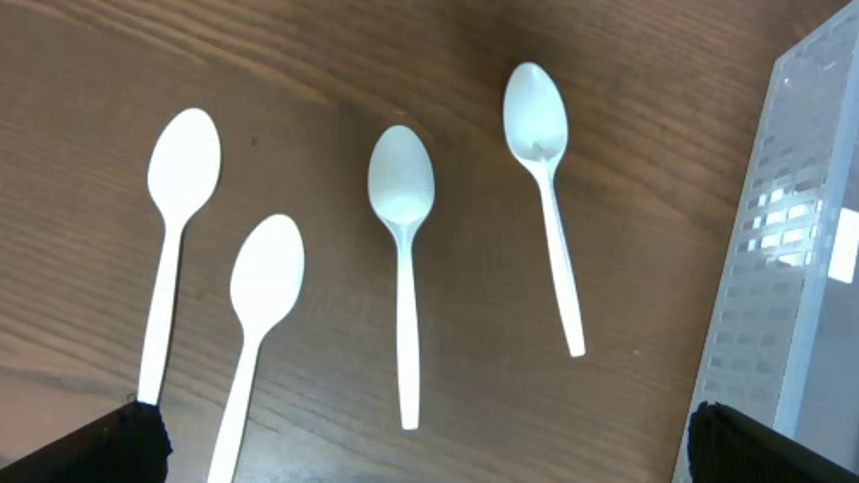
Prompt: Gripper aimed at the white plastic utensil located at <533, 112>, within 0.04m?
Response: No.

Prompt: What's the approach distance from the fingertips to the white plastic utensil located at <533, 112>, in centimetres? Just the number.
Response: 25

